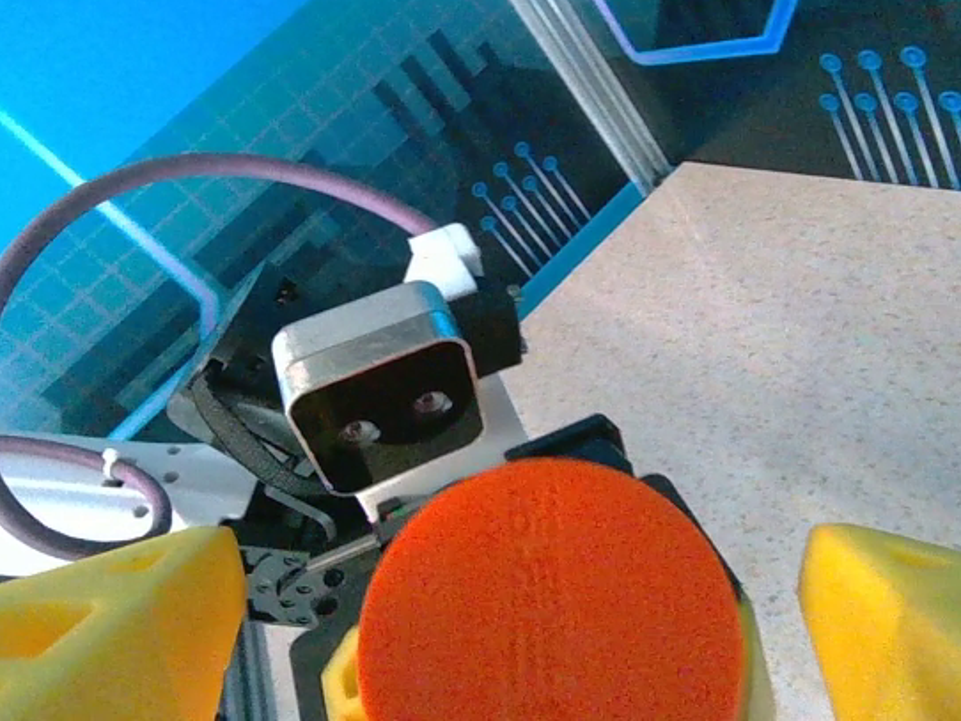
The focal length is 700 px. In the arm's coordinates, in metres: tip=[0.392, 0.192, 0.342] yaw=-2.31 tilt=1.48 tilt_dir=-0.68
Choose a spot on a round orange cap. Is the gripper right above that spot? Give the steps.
Round orange cap: at (552, 589)
Where the gripper would land: (519, 560)
Error right in the picture ≈ 0.003 m
Error up in the picture ≈ -0.005 m
Picture right, in the arm's axes = (cos(yaw), sin(yaw)) = (cos(-2.31), sin(-2.31)) = (-0.674, -0.739)
Picture up, in the arm's axes = (-sin(yaw), cos(yaw)) = (0.739, -0.674)
Move = error right * picture right + error up * picture up = 0.003 * (-0.674, -0.739) + (-0.005) * (0.739, -0.674) = (-0.006, 0.001) m
Target = tip + move = (0.392, 0.192) + (-0.006, 0.001) = (0.386, 0.193) m
Distance to move = sqrt((-0.006)^2 + 0.001^2) = 0.006 m
Lined up (within 0.02 m)? 0.006 < 0.02, so yes
